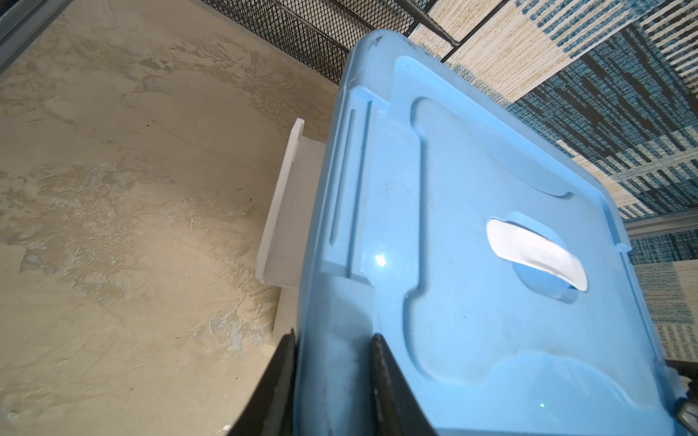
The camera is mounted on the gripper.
**Side offset from my fingertips to the blue lid?**
104 mm to the right.

**Forward distance along the gripper's pointing direction, fingertips to the blue lid?**
Still 25 mm.

